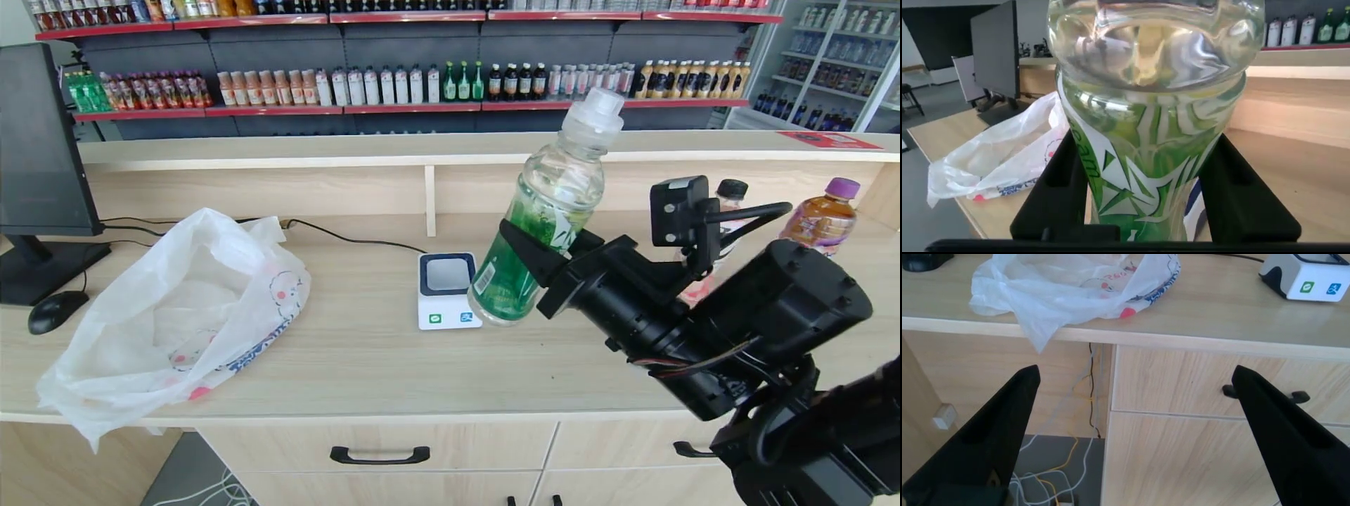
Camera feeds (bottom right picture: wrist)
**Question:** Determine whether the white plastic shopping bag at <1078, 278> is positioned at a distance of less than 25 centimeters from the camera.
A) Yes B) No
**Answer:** B

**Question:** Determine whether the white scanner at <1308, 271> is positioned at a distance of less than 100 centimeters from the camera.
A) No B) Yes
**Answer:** B

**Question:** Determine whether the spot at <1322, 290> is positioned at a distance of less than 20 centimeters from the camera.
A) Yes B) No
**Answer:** B

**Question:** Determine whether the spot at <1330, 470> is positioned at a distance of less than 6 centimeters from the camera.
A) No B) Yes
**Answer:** A

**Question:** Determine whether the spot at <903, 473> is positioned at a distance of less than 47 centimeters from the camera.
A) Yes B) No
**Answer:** B

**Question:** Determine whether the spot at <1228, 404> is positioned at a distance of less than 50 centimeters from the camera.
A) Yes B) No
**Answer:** A

